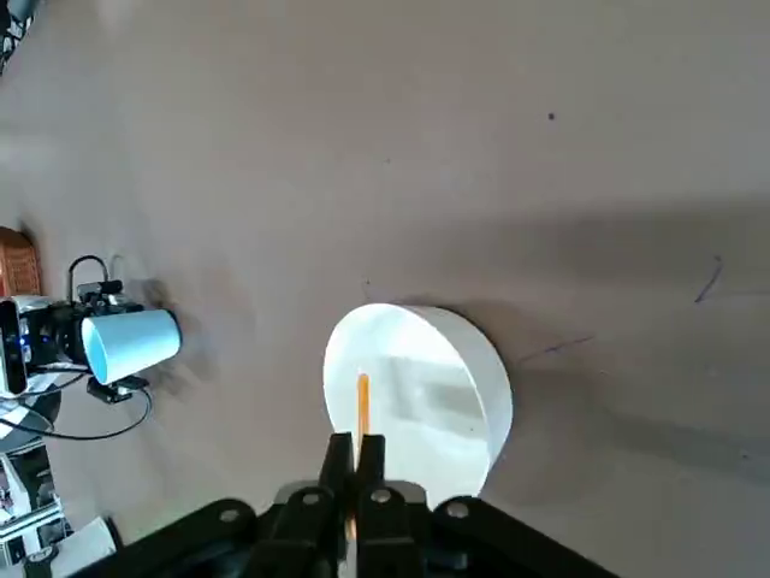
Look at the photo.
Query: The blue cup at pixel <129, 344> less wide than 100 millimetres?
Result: Yes.
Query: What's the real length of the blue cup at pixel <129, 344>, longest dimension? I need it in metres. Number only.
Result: 0.107
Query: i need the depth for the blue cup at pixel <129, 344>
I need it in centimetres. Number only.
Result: 49.0
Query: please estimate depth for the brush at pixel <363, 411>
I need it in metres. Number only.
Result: 0.198
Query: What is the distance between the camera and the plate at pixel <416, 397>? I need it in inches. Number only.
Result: 11.6
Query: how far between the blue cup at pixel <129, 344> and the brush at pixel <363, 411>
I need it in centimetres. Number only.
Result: 39.3
